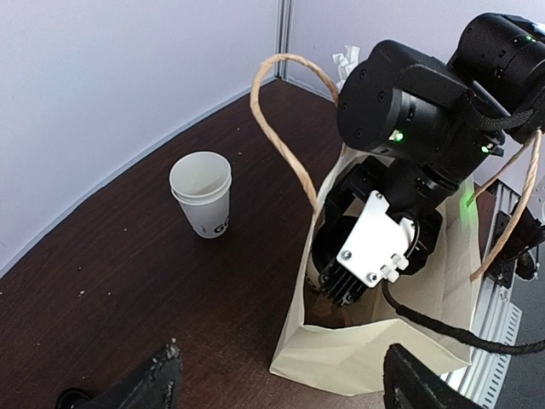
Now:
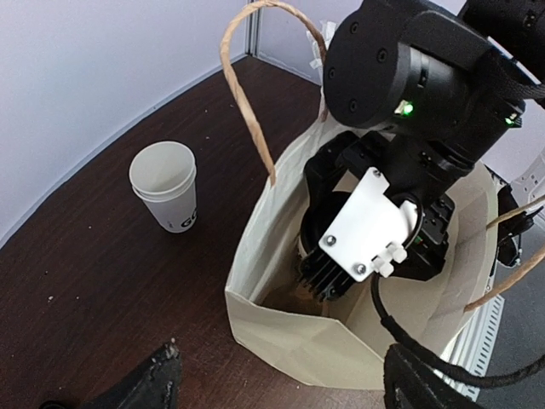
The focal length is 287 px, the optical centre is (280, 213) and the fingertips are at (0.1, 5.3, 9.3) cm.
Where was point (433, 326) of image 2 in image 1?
[448, 305]
